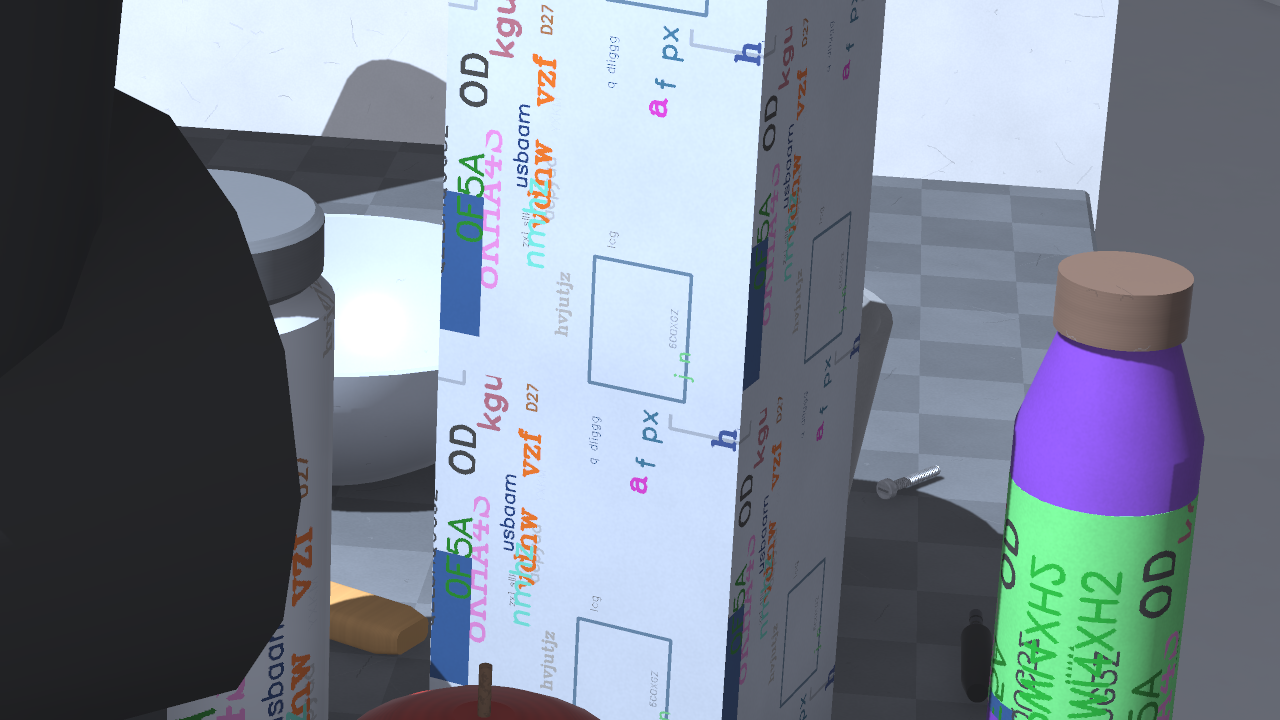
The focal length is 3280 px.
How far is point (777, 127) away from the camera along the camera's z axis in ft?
2.196

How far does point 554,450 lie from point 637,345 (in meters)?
0.033

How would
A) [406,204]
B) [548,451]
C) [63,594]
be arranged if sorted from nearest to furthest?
[63,594] < [548,451] < [406,204]

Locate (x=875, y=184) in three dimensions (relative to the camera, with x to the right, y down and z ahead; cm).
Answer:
(8.5, -6.4, 118.8)

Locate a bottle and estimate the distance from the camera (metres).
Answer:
[1101,502], 0.724 metres

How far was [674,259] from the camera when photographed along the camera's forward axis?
0.677 m

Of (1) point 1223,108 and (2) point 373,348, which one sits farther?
(1) point 1223,108

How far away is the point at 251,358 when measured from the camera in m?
0.511

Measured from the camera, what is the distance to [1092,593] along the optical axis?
2.401 feet

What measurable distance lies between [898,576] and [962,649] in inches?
2.19

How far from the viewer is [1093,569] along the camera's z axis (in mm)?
730

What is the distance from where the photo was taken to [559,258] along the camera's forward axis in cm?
68.9

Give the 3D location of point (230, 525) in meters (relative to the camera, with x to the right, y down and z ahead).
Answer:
(-0.064, 0.026, 0.513)

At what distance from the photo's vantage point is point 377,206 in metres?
1.137

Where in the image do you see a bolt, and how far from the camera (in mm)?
(892,486), 912 mm

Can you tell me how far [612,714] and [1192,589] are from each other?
2159mm

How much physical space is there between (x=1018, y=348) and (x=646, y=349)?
367mm

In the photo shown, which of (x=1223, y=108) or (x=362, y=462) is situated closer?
(x=362, y=462)

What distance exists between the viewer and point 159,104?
1305 millimetres
